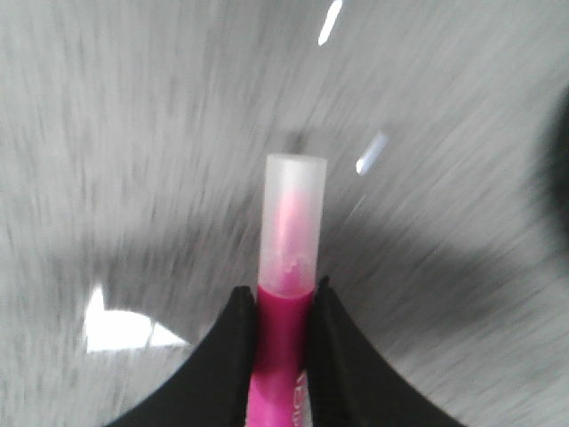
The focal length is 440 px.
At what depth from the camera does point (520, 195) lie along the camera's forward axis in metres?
0.149

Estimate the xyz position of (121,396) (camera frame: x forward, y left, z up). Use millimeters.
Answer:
(146, 54, -66)

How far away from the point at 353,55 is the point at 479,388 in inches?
4.76

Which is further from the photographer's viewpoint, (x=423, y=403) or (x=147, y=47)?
(x=147, y=47)

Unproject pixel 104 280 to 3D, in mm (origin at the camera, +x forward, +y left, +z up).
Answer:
(144, 59, -28)

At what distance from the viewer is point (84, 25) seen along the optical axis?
139mm

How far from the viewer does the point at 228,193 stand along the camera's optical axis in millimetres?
145

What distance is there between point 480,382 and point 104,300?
13.0 centimetres

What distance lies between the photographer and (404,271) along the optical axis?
0.149 meters

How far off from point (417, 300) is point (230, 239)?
6.6cm

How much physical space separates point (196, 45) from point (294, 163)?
0.216 feet

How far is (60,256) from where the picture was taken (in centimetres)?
14.3

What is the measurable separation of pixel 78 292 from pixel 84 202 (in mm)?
29

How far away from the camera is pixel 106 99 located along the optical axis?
141 mm

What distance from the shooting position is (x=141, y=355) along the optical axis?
0.146 m

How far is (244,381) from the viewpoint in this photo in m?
0.077

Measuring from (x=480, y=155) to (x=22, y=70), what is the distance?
5.94 inches

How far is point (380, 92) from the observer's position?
147 mm

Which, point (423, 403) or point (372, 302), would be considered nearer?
point (423, 403)

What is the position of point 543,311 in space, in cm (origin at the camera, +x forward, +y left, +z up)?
(15.2, -8.9, -4.0)
